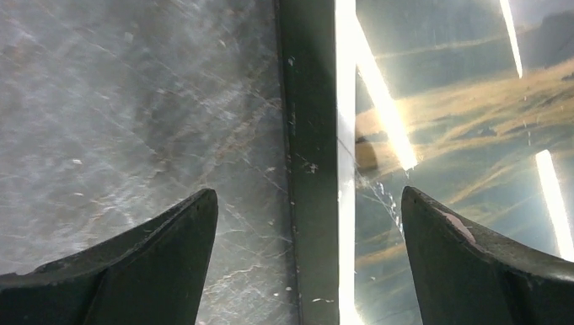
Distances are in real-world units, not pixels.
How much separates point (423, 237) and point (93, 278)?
0.305 ft

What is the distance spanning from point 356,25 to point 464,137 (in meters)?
0.075

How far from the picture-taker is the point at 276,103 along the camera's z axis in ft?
0.512

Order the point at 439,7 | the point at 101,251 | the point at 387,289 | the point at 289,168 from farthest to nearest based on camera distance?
the point at 387,289
the point at 289,168
the point at 439,7
the point at 101,251

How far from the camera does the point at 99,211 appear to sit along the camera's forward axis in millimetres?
169

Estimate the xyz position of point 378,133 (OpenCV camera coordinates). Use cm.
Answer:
(4.1, -1.3, 16.2)

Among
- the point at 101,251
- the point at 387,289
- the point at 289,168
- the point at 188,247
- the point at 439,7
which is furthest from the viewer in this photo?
the point at 387,289

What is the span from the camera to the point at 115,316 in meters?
0.076

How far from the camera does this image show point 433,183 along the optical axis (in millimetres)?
176

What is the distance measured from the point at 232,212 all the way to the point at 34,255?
0.298 ft

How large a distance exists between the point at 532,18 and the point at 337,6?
0.086m

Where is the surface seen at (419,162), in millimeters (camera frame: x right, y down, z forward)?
(63, 0, 170)

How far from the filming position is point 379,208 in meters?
0.178

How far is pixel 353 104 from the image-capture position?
6.10 inches

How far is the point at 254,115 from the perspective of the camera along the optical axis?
157mm

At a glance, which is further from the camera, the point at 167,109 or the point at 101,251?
the point at 167,109

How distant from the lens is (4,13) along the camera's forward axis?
13.2 cm

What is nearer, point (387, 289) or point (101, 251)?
point (101, 251)

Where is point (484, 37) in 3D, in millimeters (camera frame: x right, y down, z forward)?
(84, -54, 148)

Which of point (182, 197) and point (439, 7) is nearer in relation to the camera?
point (439, 7)

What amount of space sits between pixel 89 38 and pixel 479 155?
0.175m

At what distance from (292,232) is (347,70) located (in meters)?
0.085

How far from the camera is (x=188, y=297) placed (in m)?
0.118
